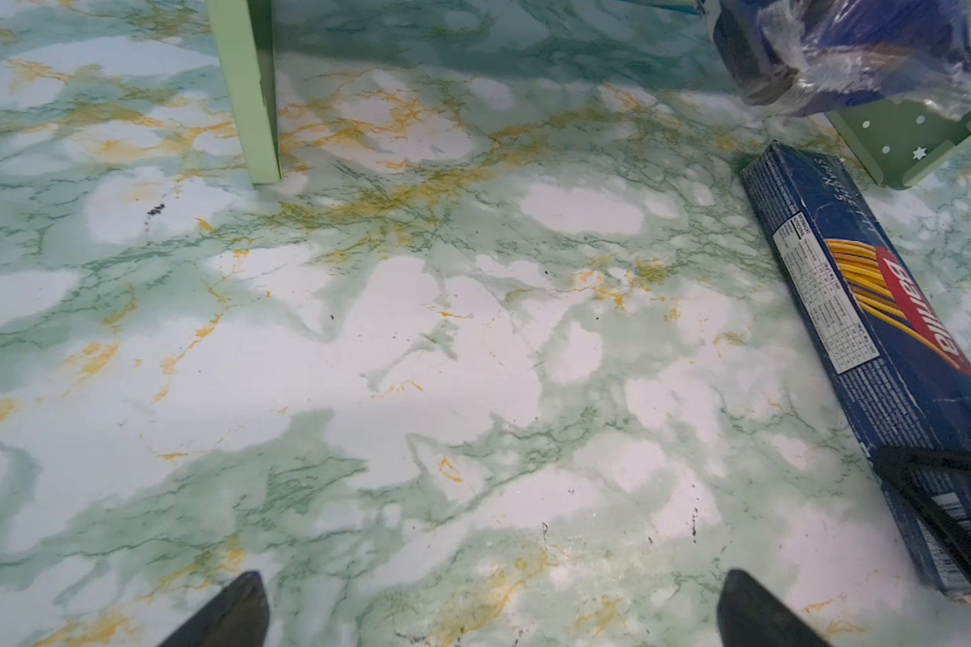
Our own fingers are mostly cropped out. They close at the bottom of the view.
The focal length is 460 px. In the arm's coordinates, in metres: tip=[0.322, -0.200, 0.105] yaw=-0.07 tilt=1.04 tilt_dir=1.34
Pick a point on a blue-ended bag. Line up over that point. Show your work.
Blue-ended bag: at (840, 27)
Where the gripper would land: (419, 612)
Offset right in the picture ≈ 0.087 m
Offset up in the picture ≈ 0.129 m
Picture right, in the arm's axes = (cos(yaw), sin(yaw)) = (cos(-0.07), sin(-0.07)) = (0.998, -0.070)
Picture up, in the arm's axes = (-sin(yaw), cos(yaw)) = (0.070, 0.998)
Move = offset right * picture right + offset up * picture up = 0.087 * (0.998, -0.070) + 0.129 * (0.070, 0.998) = (0.096, 0.123) m
Goal = tip + move = (0.322, -0.200) + (0.096, 0.123) = (0.418, -0.077) m
Distance to move = sqrt(0.096^2 + 0.123^2) = 0.156 m
Lined up before the move (within 0.02 m)? 0.156 >= 0.02, so no
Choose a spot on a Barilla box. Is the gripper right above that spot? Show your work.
Barilla box: at (913, 397)
Where the gripper would land: (419, 612)
Offset right in the picture ≈ 0.243 m
Offset up in the picture ≈ 0.088 m
Picture right, in the arm's axes = (cos(yaw), sin(yaw)) = (cos(-0.07), sin(-0.07)) = (0.998, -0.070)
Picture up, in the arm's axes = (-sin(yaw), cos(yaw)) = (0.070, 0.998)
Move = offset right * picture right + offset up * picture up = 0.243 * (0.998, -0.070) + 0.088 * (0.070, 0.998) = (0.249, 0.071) m
Goal = tip + move = (0.322, -0.200) + (0.249, 0.071) = (0.571, -0.129) m
Distance to move = sqrt(0.249^2 + 0.071^2) = 0.259 m
Lined up (within 0.02 m)? 0.259 >= 0.02, so no
